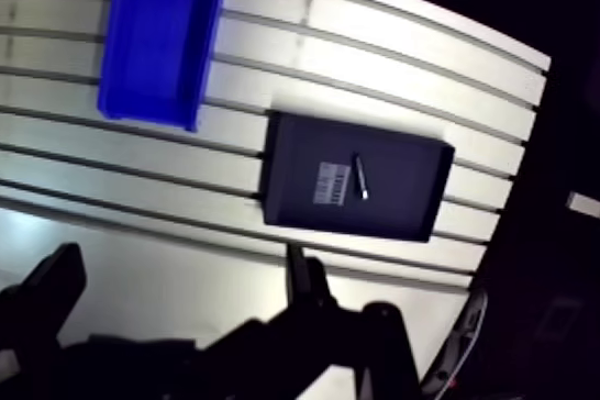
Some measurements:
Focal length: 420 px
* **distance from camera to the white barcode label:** 48.4 centimeters
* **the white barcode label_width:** 3.6 centimeters
